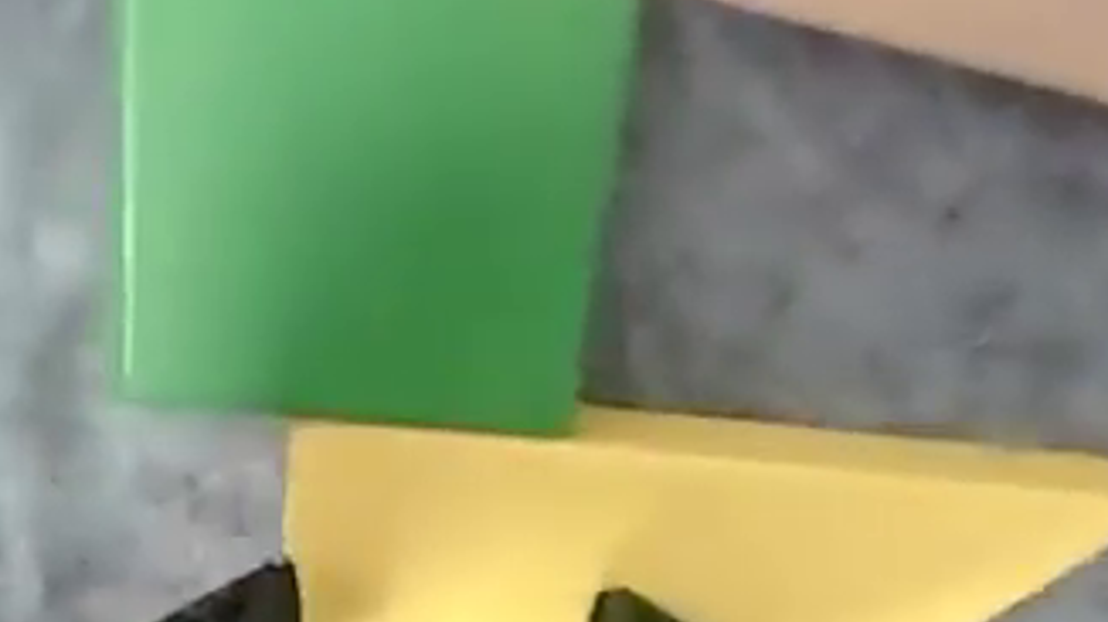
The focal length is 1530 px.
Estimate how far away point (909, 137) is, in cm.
11.4
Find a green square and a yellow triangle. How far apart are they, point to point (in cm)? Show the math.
Green square: pixel (372, 120), depth ≈ 10.5 cm
Yellow triangle: pixel (834, 559), depth ≈ 12.3 cm
Gap across the image ≈ 4.9 cm
Depth gap = 12.3 - 10.5 = 1.8 cm
Distance = √(gap across the image² + depth gap²) = √(4.9² + 1.8²) = 5.2 cm
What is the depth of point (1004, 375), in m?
0.122
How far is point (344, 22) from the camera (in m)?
0.102
